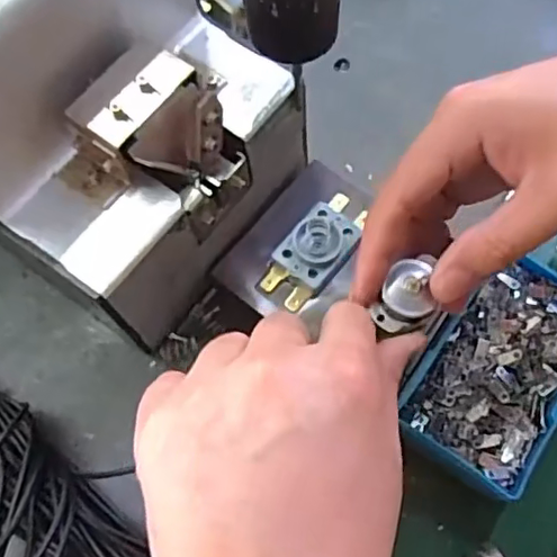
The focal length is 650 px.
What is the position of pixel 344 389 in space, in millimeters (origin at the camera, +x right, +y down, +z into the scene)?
(21, 34, 197)

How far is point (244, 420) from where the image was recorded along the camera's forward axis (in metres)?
0.192

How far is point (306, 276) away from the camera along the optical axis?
0.972 feet

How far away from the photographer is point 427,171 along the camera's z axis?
235 mm

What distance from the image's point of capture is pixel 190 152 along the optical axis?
265mm

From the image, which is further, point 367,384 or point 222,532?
point 367,384

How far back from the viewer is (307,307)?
0.299 meters

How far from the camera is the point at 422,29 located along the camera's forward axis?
1.242 feet

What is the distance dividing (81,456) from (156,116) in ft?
0.518

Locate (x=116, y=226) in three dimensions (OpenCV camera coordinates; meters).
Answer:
(-0.061, -0.020, 0.257)

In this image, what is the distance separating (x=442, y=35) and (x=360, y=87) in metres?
0.059

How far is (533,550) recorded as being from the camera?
1.005 feet

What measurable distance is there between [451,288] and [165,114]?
0.126 meters

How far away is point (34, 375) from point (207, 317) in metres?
0.087

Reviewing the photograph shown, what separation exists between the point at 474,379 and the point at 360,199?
0.110 metres

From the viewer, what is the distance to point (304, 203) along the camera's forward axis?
0.320 meters

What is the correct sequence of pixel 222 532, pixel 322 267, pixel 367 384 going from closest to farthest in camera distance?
pixel 222 532, pixel 367 384, pixel 322 267

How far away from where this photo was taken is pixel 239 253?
1.014 ft

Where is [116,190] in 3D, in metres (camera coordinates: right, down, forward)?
(-0.063, -0.034, 0.262)

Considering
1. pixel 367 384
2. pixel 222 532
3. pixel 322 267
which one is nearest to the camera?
pixel 222 532

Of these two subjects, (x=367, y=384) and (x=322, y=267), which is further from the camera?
(x=322, y=267)

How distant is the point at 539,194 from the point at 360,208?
0.107m
